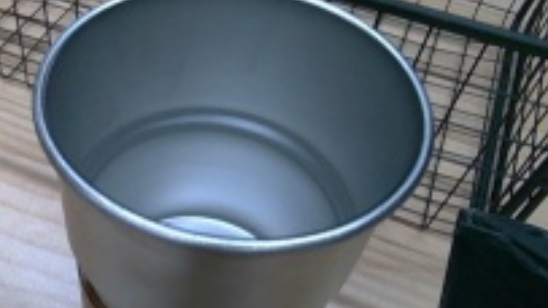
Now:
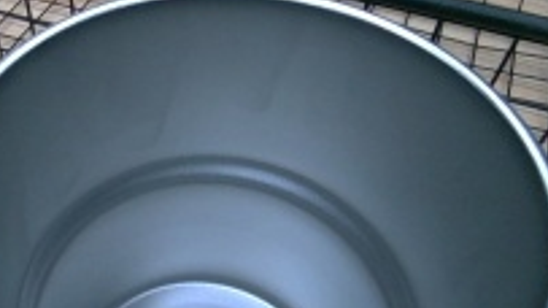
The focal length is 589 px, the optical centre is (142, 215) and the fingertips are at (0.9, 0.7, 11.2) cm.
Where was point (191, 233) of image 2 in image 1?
[191, 171]
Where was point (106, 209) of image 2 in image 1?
[131, 146]
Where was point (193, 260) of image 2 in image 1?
[190, 196]
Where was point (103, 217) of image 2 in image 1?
[128, 152]
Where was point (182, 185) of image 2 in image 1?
[188, 131]
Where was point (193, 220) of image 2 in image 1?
[193, 160]
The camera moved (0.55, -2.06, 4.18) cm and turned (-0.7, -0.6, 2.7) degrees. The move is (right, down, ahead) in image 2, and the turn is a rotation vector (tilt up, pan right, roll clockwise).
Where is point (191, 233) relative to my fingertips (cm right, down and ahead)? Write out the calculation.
In image 1: (191, 171)
Lens distortion: small
Without the rotation = (191, 171) rotated by (0.7, 0.6, -2.7) degrees = (195, 161)
Parallax in y = 161 − 233 = -72 px
Pixels from centre = 161 − 215 = -54 px
Depth = (focal length × move down − pixels from centre × move ahead) ÷ parallax = (589 × (-2.06) − (-54) × 4.18) ÷ (-72) = (-1213.34 − (-225.72)) ÷ (-72) = -987.62 ÷ (-72) = 13.7 cm
Right of the camera = (x − centre x) × depth ÷ focal length = (191 − 142) × 13.7 ÷ 589 = 1.1 cm
Down from the camera = (y − centre y) × depth ÷ focal length = (233 − 215) × 13.7 ÷ 589 = 0.4 cm
Offset = (right, down, depth) − fingertips = (1.1, 0.4, 13.7) − (0.9, 0.7, 11.2) = (0.2, -0.3, 2.5) cm
Between the fingers? no
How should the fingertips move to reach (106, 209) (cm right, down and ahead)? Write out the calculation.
In image 1: (131, 146)
Lens distortion: small
Without the rotation = (131, 146) rotated by (0.7, 0.6, -2.7) degrees = (134, 139)
Parallax in y = 139 − 209 = -70 px
Pixels from centre = 139 − 215 = -76 px
Depth = (focal length × move down − pixels from centre × move ahead) ÷ parallax = (589 × (-2.06) − (-76) × 4.18) ÷ (-70) = (-1213.34 − (-317.68)) ÷ (-70) = -895.66 ÷ (-70) = 12.8 cm
Right of the camera = (x − centre x) × depth ÷ focal length = (106 − 142) × 12.8 ÷ 589 = -0.8 cm
Down from the camera = (y − centre y) × depth ÷ focal length = (209 − 215) × 12.8 ÷ 589 = -0.1 cm
Offset = (right, down, depth) − fingertips = (-0.8, -0.1, 12.8) − (0.9, 0.7, 11.2) = (-1.7, -0.8, 1.6) cm
Between the fingers? no
